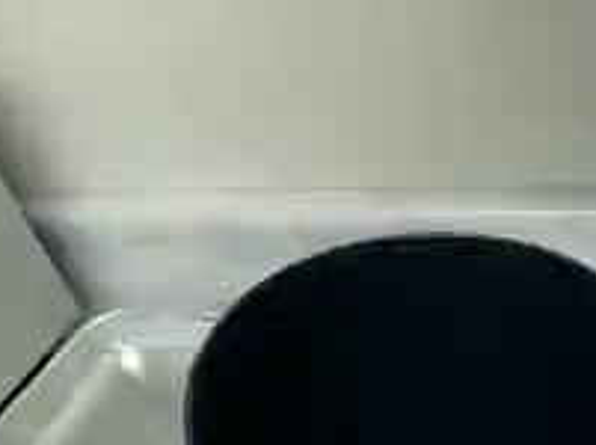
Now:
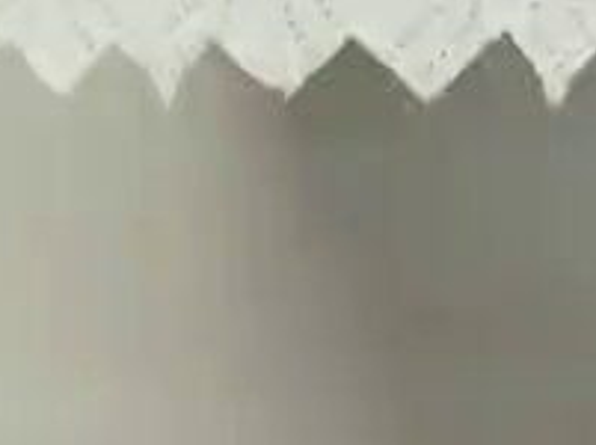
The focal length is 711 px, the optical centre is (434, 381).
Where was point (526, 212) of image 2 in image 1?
out of view
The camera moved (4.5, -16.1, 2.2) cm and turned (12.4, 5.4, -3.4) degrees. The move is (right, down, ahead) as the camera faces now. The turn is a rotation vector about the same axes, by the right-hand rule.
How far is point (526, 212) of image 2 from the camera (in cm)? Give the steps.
Match in image 1: out of view, so can't triangulate
Depth ~ 32.7 cm
